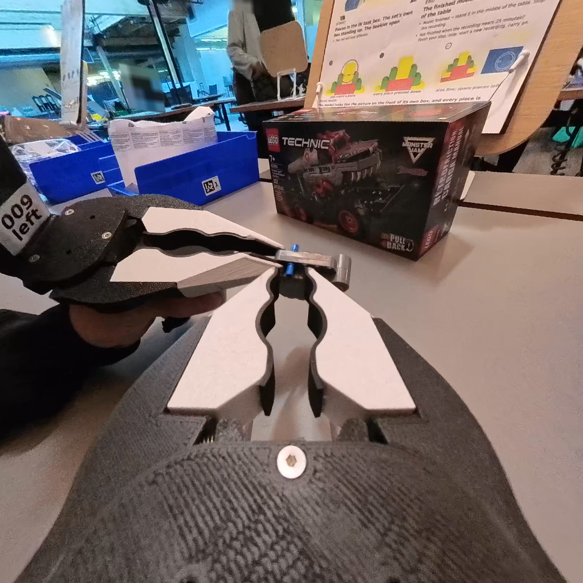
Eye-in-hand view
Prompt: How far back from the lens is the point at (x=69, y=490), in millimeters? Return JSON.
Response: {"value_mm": 159}

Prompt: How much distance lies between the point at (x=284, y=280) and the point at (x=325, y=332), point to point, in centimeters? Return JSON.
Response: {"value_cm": 7.7}

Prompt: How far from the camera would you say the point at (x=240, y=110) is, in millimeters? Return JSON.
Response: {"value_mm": 1976}

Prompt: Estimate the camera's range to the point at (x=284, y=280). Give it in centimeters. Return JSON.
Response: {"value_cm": 15.9}

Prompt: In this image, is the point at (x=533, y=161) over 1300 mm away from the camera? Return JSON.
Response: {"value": true}

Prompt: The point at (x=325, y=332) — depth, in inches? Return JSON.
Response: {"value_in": 3.4}

